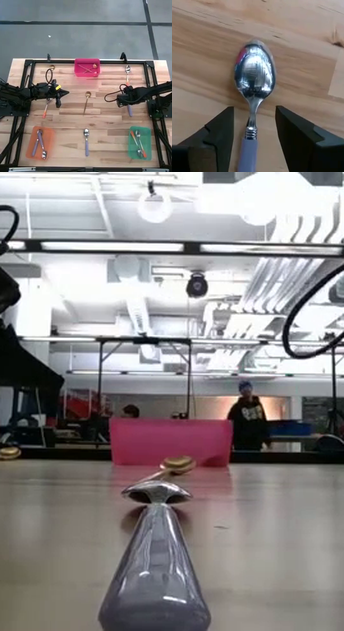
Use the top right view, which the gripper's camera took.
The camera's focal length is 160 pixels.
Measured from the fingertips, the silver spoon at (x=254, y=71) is 1.3 inches away.
